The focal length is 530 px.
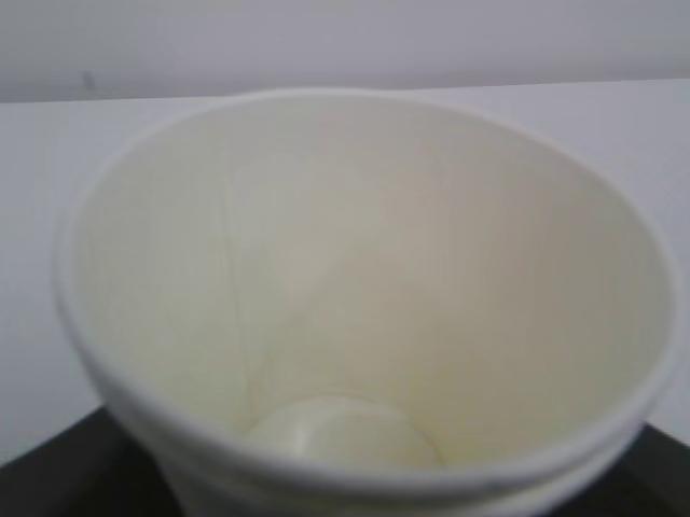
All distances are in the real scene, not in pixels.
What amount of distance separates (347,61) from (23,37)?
6.54 inches

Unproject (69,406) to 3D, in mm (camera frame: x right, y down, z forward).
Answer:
(-71, 43, 138)

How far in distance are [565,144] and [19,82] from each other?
0.280 metres

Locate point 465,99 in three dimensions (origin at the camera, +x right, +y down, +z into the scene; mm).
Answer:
(70, -82, 309)

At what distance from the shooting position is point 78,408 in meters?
0.137

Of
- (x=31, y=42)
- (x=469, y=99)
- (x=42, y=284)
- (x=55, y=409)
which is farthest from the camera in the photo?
(x=469, y=99)

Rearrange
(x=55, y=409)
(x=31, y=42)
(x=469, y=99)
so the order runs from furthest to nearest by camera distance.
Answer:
(x=469, y=99)
(x=31, y=42)
(x=55, y=409)

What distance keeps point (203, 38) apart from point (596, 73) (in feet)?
0.852

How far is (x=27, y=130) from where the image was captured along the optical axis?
0.244 metres

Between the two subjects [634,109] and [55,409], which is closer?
[55,409]

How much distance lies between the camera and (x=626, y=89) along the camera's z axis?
339mm

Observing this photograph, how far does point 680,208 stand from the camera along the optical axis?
23.2cm

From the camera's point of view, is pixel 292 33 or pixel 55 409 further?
pixel 292 33

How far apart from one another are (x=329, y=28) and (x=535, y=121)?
12.4 cm

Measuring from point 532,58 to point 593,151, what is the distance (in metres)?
0.103

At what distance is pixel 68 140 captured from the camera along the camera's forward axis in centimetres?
24.0

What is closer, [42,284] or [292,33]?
[42,284]

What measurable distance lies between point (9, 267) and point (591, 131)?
0.901 feet

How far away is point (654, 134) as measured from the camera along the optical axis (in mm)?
290

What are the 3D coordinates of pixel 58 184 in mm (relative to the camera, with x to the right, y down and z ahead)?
(-114, -22, 213)

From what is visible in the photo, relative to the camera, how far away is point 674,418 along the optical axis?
0.481 ft

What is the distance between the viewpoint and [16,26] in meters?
0.256

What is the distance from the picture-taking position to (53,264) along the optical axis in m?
0.177
